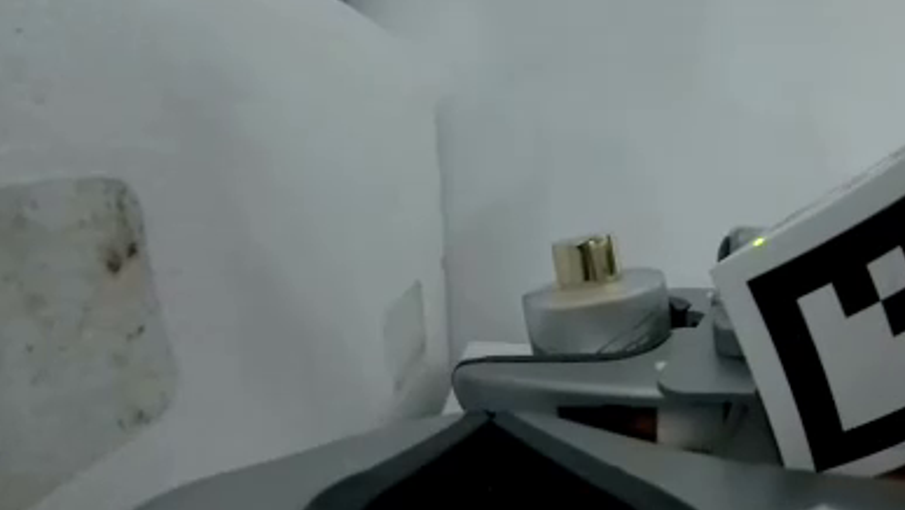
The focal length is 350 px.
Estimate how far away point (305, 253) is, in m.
0.123
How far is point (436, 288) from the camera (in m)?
0.266
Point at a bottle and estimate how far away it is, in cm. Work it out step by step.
Pixel: (592, 298)
Endpoints: (524, 295), (667, 295)
Size in pixels = 667 - 524 = 143 px
Actual size ~ 6.1 cm
Depth = focal length * actual size / size in pixels = 350 * 6.1 / 143 = 14.9 cm
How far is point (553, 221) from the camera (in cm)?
27.0
